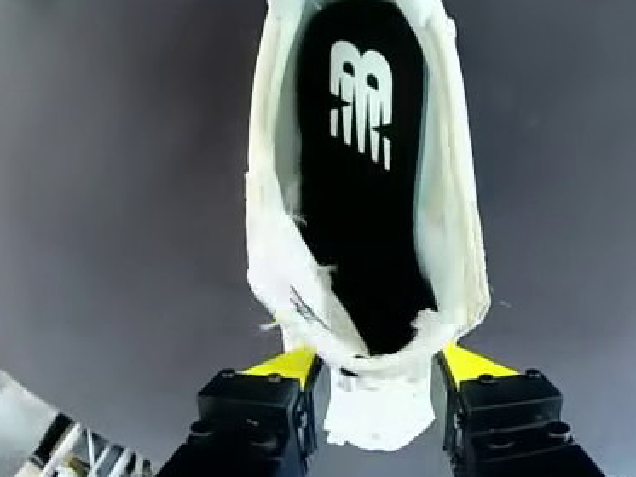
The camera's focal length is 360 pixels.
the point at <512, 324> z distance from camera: 22cm.
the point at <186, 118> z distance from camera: 21cm.
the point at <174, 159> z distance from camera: 22cm.
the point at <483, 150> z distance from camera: 19cm.
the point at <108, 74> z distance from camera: 21cm.
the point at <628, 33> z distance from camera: 14cm.
